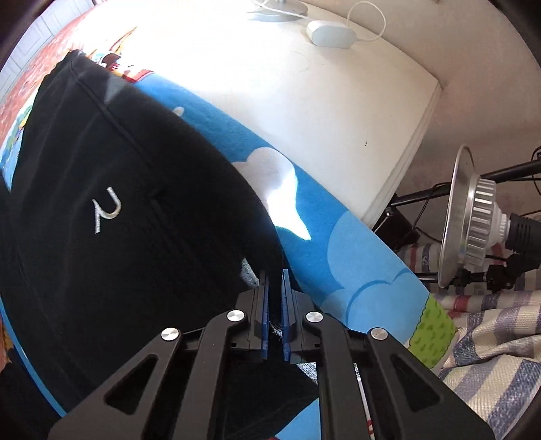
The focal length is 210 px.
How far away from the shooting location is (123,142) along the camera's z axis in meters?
0.135

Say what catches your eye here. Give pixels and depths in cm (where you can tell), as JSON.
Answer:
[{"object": "striped cloth", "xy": [490, 338]}, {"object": "white bedside table", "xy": [271, 85], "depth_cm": 19.7}, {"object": "studio lamp", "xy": [473, 217]}, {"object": "embroidered logo", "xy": [115, 214], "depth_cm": 12.5}]

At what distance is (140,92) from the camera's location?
0.143 m

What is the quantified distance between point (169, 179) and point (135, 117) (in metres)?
0.078

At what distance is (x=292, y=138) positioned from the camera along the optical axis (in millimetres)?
185

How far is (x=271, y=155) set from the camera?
151 mm

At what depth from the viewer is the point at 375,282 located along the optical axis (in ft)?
0.458

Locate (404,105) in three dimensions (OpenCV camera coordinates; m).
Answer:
(0.177, -0.157, 0.203)

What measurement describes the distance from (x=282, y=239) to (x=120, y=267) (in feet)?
0.386

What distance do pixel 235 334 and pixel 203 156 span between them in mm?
115

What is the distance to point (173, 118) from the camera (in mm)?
137

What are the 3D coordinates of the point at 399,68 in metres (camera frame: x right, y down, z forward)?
(0.206, -0.249, 0.216)

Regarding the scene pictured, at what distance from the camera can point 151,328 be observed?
4.31 inches

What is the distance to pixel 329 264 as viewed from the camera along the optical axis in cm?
14.0

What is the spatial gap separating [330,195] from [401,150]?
0.418ft

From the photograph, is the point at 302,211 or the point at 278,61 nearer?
the point at 302,211

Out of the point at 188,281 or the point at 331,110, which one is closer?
the point at 188,281

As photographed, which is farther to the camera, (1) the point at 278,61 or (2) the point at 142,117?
(1) the point at 278,61
